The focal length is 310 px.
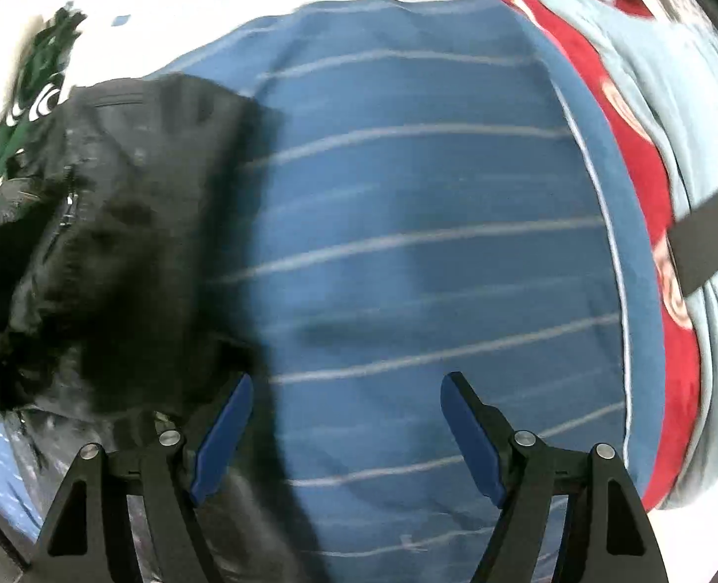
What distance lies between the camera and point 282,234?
0.16m

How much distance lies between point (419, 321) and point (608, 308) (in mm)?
125

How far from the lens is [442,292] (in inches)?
5.97

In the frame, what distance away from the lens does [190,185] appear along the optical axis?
0.15 m

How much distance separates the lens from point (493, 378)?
0.15 m

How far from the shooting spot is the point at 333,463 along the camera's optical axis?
0.508ft

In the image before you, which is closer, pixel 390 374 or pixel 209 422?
pixel 209 422

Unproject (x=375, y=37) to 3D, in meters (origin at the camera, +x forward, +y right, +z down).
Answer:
(0.173, 0.015, -0.196)

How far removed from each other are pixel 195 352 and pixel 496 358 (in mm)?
160

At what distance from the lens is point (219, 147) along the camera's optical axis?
155 millimetres

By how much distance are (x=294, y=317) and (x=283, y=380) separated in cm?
3.6

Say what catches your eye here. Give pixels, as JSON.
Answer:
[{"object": "pale blue blanket", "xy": [685, 89]}, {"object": "red cloth", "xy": [646, 168]}, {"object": "bare sheet", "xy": [423, 198]}]

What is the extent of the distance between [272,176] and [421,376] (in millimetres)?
141

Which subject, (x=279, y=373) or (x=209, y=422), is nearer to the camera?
(x=209, y=422)

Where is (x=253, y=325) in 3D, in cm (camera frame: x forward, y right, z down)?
(16.2, -5.9, 1.9)

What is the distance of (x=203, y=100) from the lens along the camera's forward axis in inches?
5.98

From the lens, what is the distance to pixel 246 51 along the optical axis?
0.18 m

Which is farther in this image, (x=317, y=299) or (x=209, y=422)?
(x=317, y=299)
